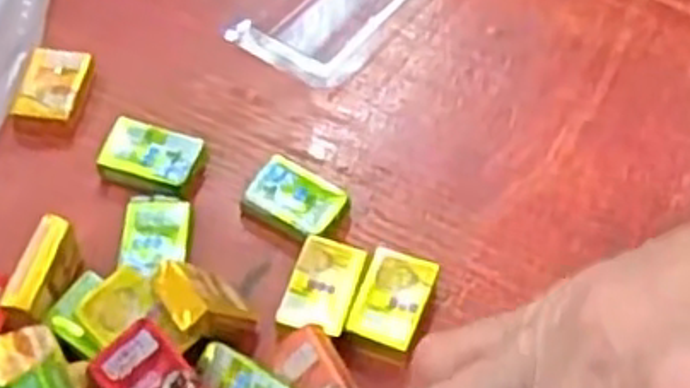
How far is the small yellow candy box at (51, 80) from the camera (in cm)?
28.5
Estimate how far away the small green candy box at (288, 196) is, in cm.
26.9
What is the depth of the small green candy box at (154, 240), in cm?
25.6
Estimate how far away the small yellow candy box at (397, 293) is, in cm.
25.0
